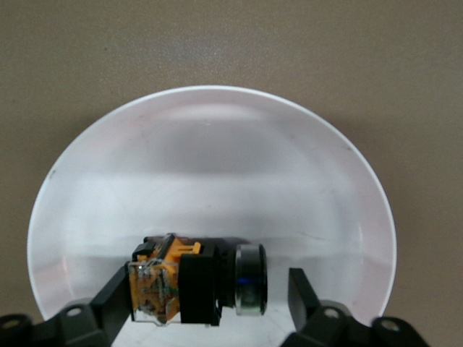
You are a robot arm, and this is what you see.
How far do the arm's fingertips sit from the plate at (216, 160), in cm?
7.0 centimeters
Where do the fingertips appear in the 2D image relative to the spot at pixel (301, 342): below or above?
above
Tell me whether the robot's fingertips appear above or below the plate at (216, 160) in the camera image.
below
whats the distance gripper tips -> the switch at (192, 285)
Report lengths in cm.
3.8 centimeters
